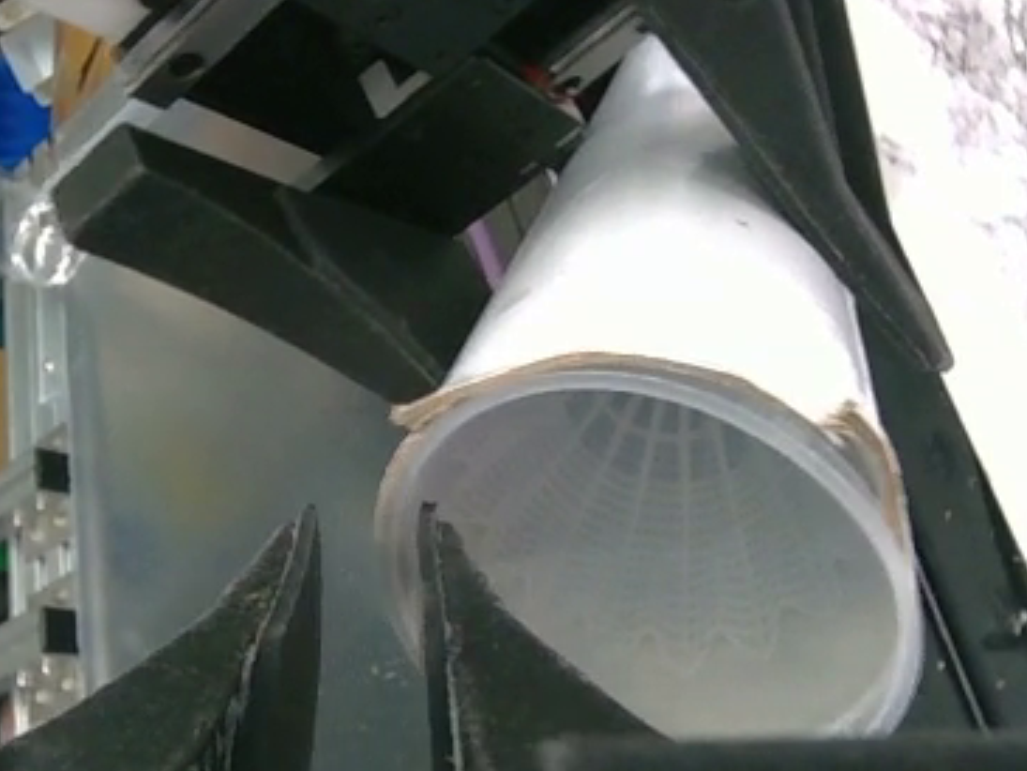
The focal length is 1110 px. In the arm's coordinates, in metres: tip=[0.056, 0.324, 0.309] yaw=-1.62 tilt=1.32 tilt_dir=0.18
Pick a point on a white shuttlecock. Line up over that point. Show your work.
White shuttlecock: at (704, 603)
Going straight down, the gripper lands at: (1000, 692)
Offset right in the picture: about 0.028 m (measured parallel to the ground, though from here the point appears left of the landing spot)
Offset up in the picture: about -0.007 m (measured parallel to the ground, though from here the point appears above the landing spot)
Picture right, in the arm's axes = (cos(yaw), sin(yaw)) = (cos(-1.62), sin(-1.62)) = (-0.049, -0.999)
Picture up, in the arm's axes = (-sin(yaw), cos(yaw)) = (0.999, -0.049)
Move = offset right * picture right + offset up * picture up = 0.028 * (-0.049, -0.999) + (-0.007) * (0.999, -0.049) = (-0.008, -0.028) m
Target = tip + move = (0.056, 0.324) + (-0.008, -0.028) = (0.048, 0.296) m
Length of the move = sqrt((-0.008)^2 + (-0.028)^2) = 0.029 m
Lined up to begin with (within 0.02 m)? 0.029 >= 0.02, so no
